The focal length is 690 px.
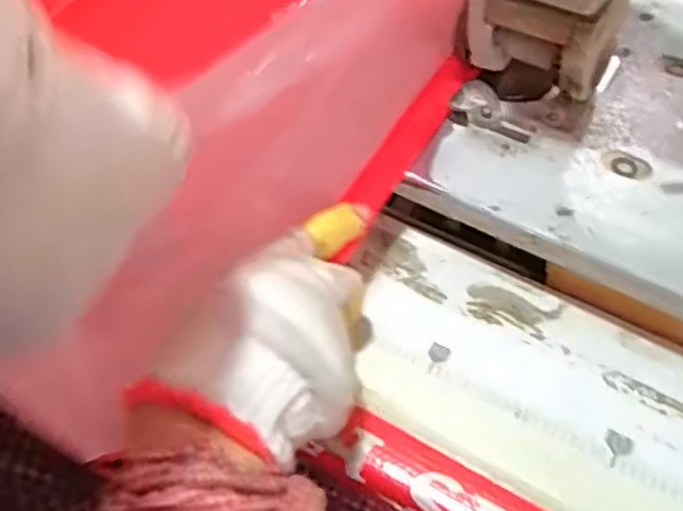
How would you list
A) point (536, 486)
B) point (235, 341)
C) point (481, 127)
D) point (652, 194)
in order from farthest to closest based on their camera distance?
point (481, 127)
point (652, 194)
point (536, 486)
point (235, 341)

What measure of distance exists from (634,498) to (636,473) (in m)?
0.013

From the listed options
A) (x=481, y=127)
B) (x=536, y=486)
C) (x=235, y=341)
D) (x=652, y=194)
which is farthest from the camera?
(x=481, y=127)

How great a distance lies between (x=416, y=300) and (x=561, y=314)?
0.082 meters

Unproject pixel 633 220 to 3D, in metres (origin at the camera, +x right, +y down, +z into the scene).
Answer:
(0.155, -0.019, 0.354)

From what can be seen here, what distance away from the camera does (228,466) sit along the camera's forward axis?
25.4 centimetres

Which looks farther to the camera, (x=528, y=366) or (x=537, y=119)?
(x=537, y=119)

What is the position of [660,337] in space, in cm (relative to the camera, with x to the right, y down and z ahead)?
(17.8, 4.5, 37.4)

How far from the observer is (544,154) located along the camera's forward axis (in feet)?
1.262

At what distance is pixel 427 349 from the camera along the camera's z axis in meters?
0.379

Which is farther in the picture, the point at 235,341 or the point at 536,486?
the point at 536,486

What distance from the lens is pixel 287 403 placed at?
282mm

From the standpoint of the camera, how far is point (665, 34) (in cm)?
44.1

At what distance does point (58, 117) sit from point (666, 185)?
32.3 centimetres

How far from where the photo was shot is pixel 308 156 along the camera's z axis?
0.398 metres

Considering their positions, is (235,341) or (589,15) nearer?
(235,341)

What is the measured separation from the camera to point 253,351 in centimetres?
28.2

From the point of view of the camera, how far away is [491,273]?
402mm

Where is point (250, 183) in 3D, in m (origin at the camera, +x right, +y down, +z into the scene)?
(-0.049, -0.040, 0.380)

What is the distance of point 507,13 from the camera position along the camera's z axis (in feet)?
1.175

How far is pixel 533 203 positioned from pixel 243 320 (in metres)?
0.171

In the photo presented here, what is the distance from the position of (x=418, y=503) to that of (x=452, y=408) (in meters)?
0.049

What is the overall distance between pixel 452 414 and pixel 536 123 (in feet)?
0.583
